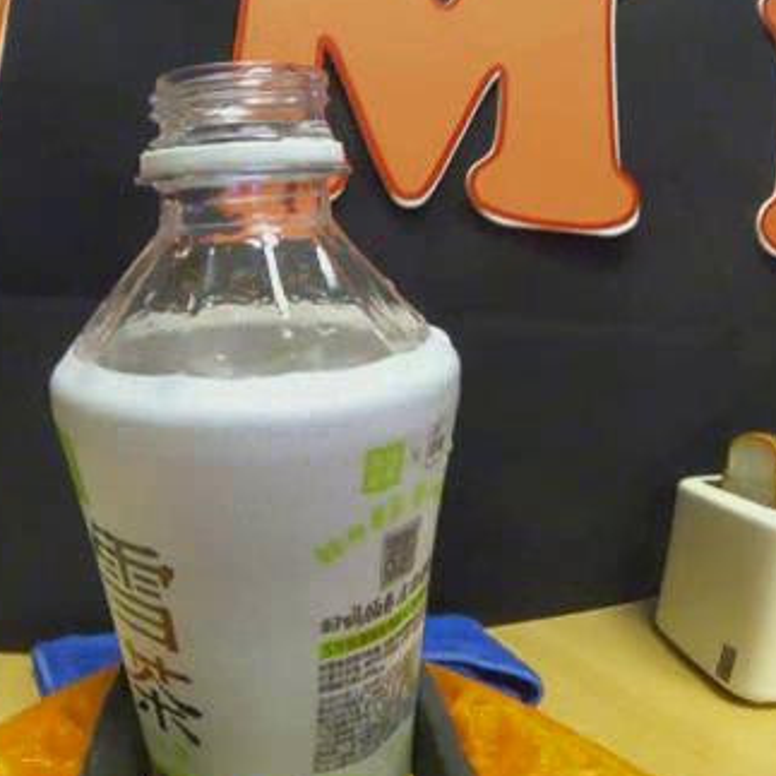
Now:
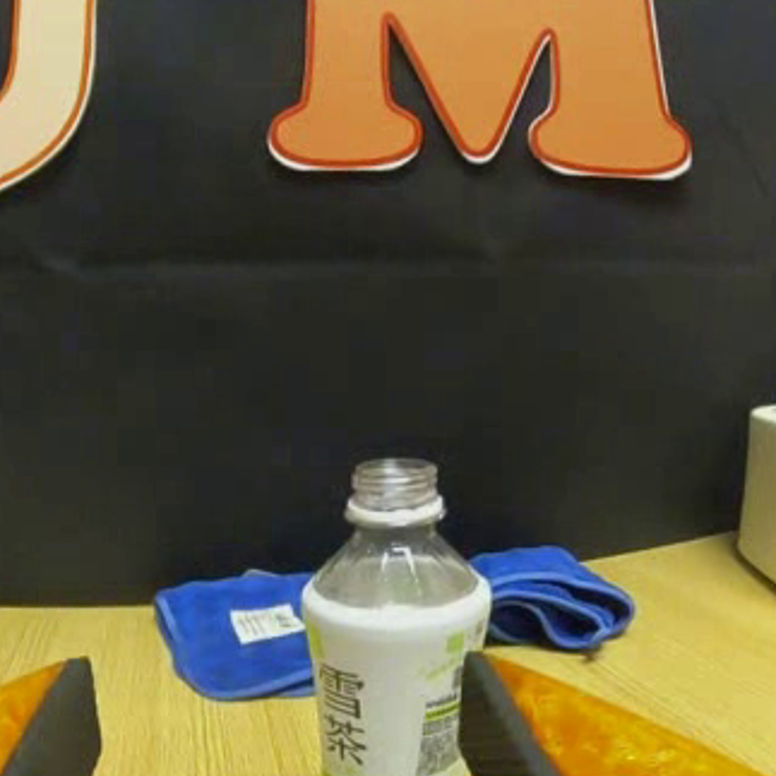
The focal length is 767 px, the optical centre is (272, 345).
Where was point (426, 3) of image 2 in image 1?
[369, 27]
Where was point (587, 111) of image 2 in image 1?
[532, 157]
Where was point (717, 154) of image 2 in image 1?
[665, 211]
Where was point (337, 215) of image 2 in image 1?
hidden
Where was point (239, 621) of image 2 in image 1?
hidden
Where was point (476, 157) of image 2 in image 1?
[407, 200]
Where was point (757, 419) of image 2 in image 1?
[685, 491]
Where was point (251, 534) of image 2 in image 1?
hidden
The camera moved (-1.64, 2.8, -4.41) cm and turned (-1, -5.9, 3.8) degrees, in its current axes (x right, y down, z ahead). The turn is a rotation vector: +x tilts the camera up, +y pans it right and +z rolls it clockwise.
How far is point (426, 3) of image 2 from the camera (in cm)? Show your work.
Same point in image 1: (369, 27)
Lens distortion: too large to triangulate
Depth ≈ 52.4 cm
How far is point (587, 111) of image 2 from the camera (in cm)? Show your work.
Same point in image 1: (532, 157)
Lens distortion: too large to triangulate
Depth ≈ 54.4 cm
